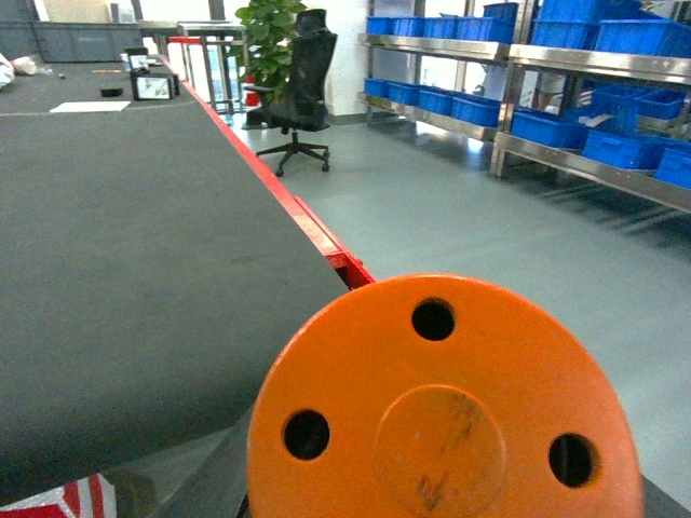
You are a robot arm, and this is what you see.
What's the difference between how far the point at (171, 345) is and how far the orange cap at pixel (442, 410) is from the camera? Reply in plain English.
The point at (171, 345) is more remote from the camera than the orange cap at pixel (442, 410) by 14.7 in.
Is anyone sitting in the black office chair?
No, the black office chair is empty.
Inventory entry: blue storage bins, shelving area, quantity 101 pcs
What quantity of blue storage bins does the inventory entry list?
101 pcs
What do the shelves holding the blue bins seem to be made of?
The shelves seem to be made of metal.
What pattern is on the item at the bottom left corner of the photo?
Red and white stripes
